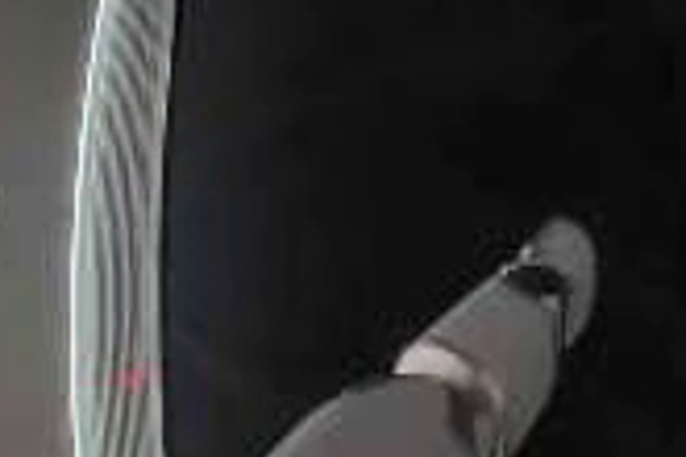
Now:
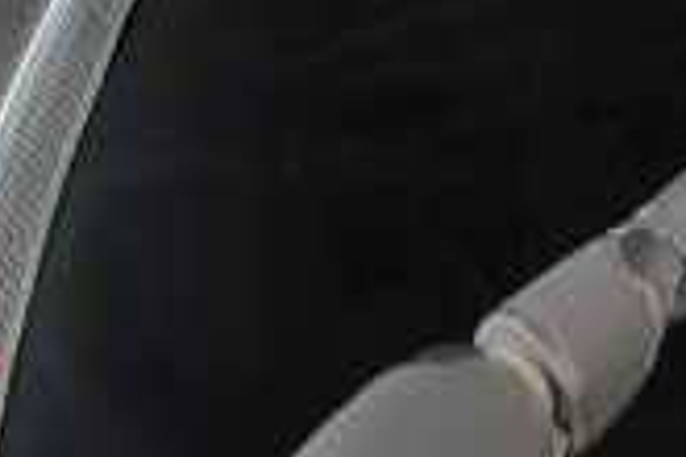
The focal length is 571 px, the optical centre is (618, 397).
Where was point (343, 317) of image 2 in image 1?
[481, 228]
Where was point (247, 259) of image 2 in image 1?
[365, 195]
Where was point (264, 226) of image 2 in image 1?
[374, 155]
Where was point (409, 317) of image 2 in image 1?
[554, 210]
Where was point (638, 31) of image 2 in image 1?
out of view
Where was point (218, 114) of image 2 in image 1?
[296, 54]
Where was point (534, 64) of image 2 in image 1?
out of view
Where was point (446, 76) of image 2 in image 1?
out of view
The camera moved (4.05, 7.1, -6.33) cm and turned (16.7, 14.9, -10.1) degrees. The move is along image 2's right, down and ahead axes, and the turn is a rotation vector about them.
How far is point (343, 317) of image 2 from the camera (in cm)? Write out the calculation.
In image 1: (481, 228)
Lens distortion: too large to triangulate
Depth by eye ≈ 71.6 cm
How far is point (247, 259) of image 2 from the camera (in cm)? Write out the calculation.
In image 1: (365, 195)
Lens distortion: too large to triangulate
Depth by eye ≈ 77.1 cm
